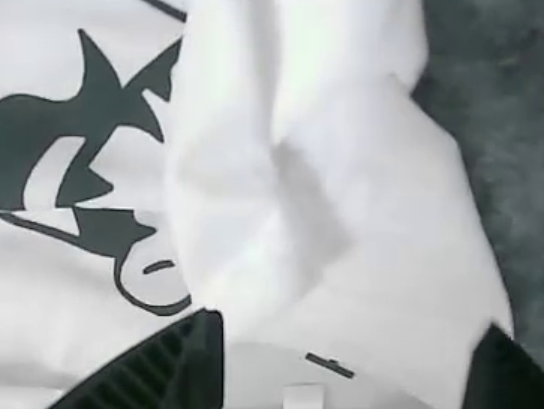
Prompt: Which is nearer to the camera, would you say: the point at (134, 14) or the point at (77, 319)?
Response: The point at (134, 14)

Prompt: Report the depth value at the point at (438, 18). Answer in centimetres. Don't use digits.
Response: Eighteen centimetres

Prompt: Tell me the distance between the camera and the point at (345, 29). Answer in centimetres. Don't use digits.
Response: Sixteen centimetres

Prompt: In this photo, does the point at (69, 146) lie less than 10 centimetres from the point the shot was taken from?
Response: No

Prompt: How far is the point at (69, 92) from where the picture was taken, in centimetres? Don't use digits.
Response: Nineteen centimetres

